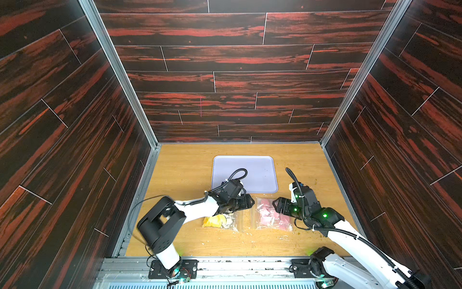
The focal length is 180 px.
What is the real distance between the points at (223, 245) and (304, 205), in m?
0.423
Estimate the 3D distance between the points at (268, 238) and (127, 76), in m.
1.061
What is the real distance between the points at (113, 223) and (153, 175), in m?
0.315
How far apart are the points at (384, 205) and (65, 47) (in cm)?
136.3
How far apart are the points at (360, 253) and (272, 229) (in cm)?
42.2
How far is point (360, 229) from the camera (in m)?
0.904
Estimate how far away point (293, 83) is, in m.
0.912
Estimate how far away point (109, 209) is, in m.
0.817
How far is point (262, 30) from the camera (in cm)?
73.2
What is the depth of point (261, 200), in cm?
94.9
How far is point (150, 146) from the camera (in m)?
1.239
